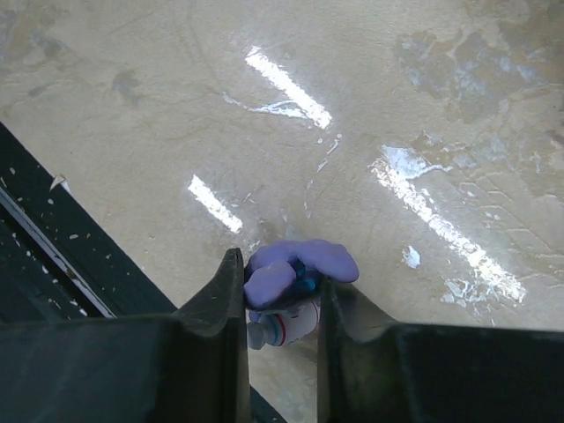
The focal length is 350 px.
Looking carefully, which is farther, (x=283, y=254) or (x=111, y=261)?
(x=111, y=261)

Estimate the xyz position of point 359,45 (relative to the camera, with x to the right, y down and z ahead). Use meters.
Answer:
(0.037, -0.089, 0.178)

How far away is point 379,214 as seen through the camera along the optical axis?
6.91 inches

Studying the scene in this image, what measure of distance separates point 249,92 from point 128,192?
0.293 ft

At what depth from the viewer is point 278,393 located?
0.599 ft

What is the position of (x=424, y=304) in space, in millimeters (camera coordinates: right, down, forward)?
(67, 44, 172)

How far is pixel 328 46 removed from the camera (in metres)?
0.18

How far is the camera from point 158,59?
0.640 ft

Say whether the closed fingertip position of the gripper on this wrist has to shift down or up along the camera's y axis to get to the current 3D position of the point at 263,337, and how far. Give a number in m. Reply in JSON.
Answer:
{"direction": "down", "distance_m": 0.032}

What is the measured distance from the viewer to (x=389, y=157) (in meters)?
0.17

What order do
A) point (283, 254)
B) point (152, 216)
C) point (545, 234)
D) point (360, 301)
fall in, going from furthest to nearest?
point (152, 216)
point (545, 234)
point (283, 254)
point (360, 301)

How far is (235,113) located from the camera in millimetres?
188

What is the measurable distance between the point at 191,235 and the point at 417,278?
12.1 cm

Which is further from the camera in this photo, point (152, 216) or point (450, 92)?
point (152, 216)

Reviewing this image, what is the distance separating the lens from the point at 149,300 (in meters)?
0.20

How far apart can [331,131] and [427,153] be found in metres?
0.05

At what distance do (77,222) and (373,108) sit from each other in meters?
0.18

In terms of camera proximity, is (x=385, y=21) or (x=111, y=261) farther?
(x=111, y=261)

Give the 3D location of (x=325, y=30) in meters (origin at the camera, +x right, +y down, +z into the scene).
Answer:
(0.019, -0.098, 0.181)

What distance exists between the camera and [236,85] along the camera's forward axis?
18.8 cm

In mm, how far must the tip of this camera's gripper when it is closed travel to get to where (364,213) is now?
52

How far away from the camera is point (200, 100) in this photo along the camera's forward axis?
19.1 cm

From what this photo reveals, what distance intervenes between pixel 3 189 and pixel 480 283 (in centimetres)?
27.7

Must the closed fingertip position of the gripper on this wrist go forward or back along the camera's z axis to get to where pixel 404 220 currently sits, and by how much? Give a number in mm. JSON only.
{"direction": "forward", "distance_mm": 24}

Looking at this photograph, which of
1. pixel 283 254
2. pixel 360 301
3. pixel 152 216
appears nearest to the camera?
pixel 360 301

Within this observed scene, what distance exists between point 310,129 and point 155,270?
0.12 meters

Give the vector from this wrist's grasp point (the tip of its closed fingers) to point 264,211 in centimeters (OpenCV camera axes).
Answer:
(-1.1, -2.1, 3.5)
